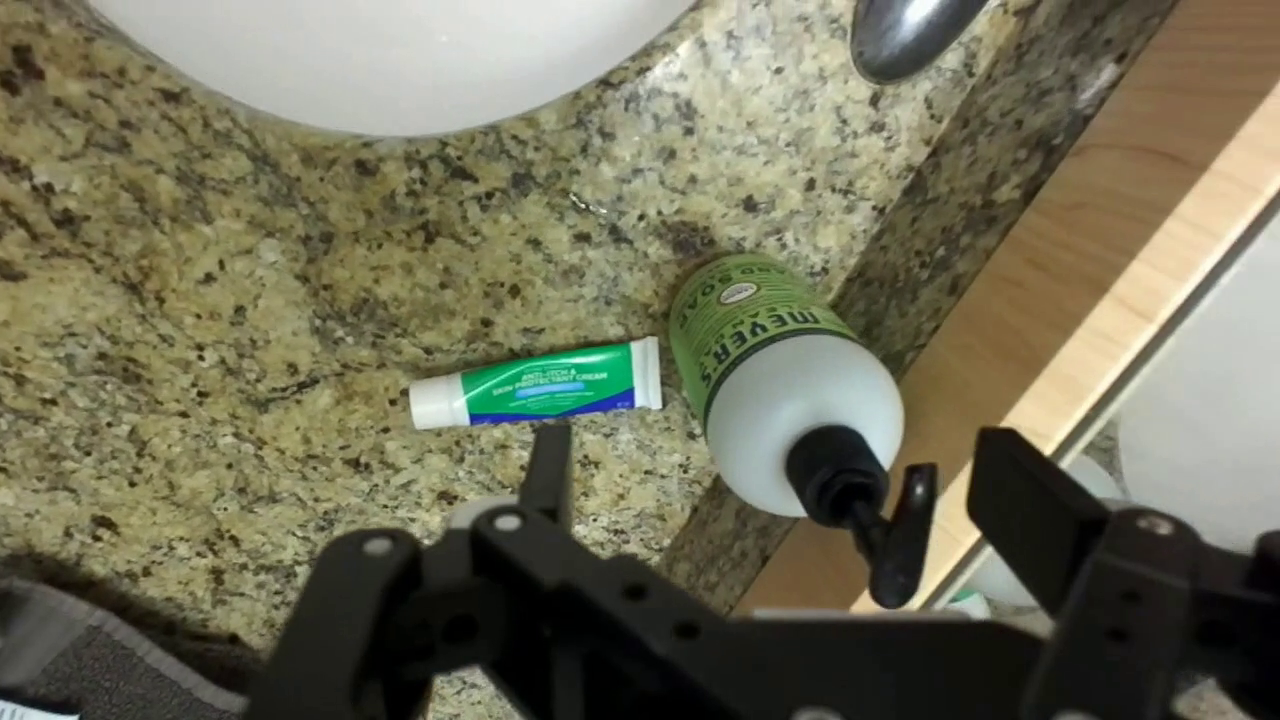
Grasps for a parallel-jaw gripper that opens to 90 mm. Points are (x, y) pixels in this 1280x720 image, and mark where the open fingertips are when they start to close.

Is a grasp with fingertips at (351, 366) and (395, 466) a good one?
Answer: No

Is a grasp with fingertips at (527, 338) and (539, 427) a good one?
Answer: Yes

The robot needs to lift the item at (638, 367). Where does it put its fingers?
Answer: [[536, 329], [547, 433]]

